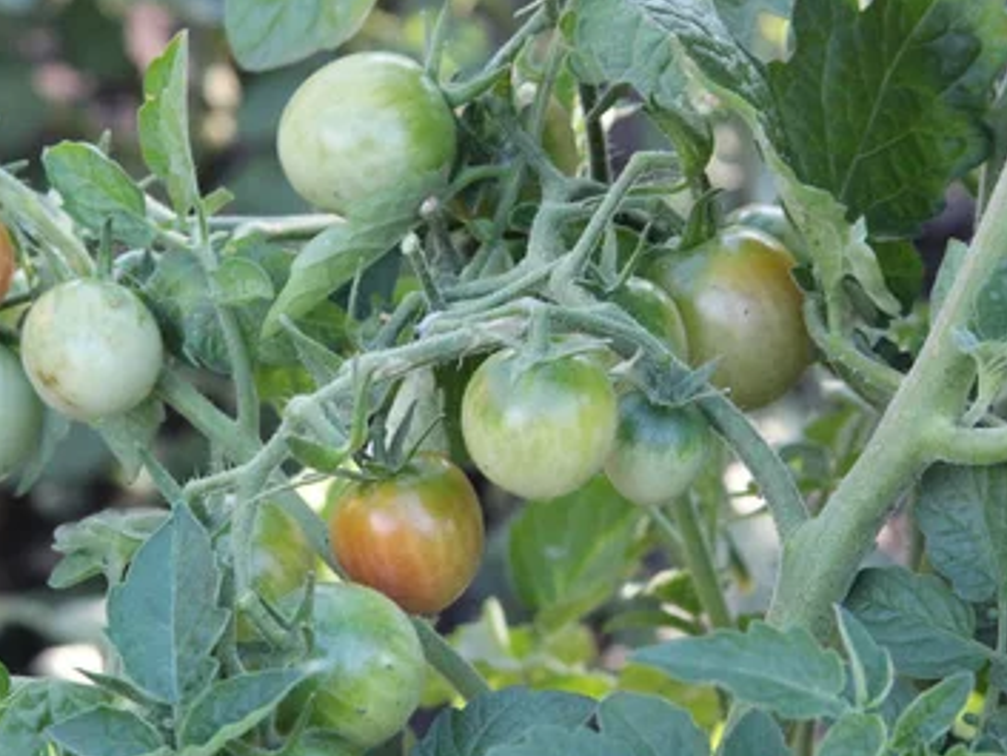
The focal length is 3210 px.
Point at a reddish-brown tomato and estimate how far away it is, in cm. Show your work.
Location: (412, 534)
Edge pixels: (332, 532), (483, 537)
Size in pixels = sqrt((483 - 332)^2 + (537 - 532)^2) = 151 px
Physical size ≈ 3.6 cm
Distance = focal length * physical size / size in pixels = 3210 * 3.6 / 151 = 76.5 cm
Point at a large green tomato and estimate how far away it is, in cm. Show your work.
Location: (740, 315)
Edge pixels: (708, 243), (780, 397)
Size in pixels = sqrt((780 - 708)^2 + (397 - 243)^2) = 170 px
Physical size ≈ 4.2 cm
Distance = focal length * physical size / size in pixels = 3210 * 4.2 / 170 = 79.3 cm
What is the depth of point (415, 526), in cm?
75.1
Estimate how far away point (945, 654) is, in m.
0.736
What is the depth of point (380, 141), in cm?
75.0
